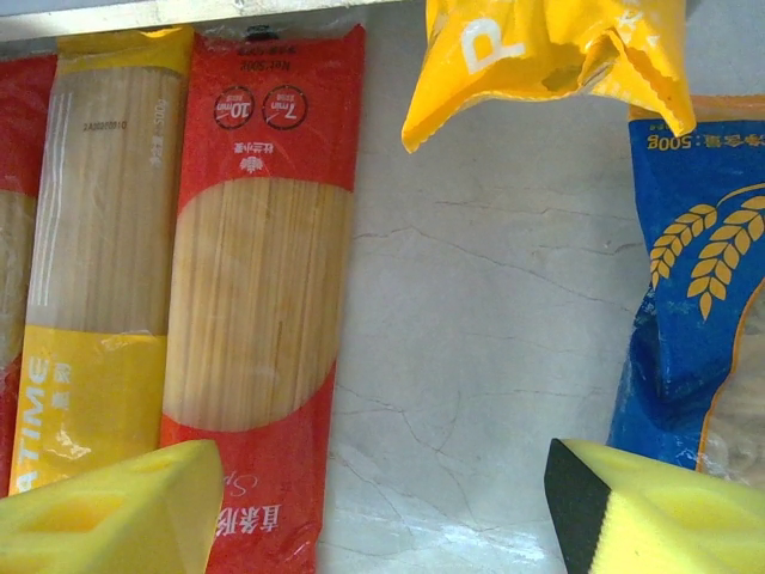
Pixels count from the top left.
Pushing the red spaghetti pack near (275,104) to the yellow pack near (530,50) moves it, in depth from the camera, closer
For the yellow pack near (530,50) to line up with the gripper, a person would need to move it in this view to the left.
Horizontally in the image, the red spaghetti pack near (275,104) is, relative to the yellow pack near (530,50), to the left.
